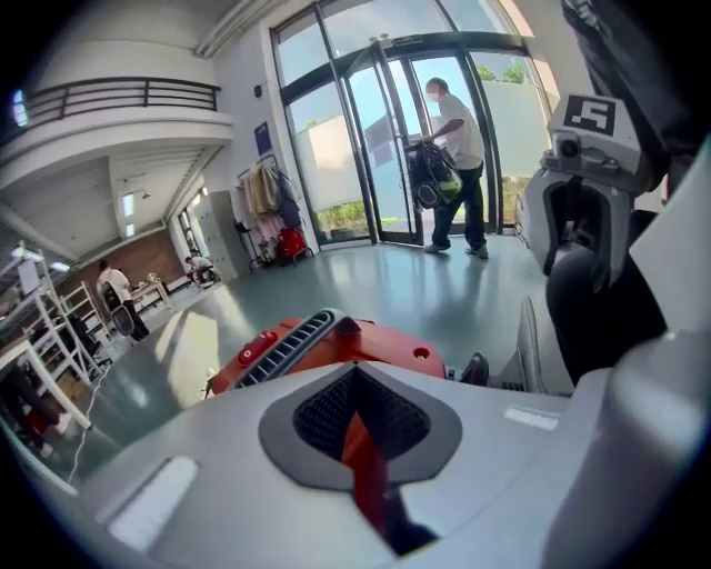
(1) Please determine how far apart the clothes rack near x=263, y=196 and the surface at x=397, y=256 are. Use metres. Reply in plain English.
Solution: About 1.79 meters, straight-line.
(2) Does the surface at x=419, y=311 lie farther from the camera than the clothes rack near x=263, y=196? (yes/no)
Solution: no
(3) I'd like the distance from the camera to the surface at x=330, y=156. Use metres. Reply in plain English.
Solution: I'd estimate 2.06 meters.
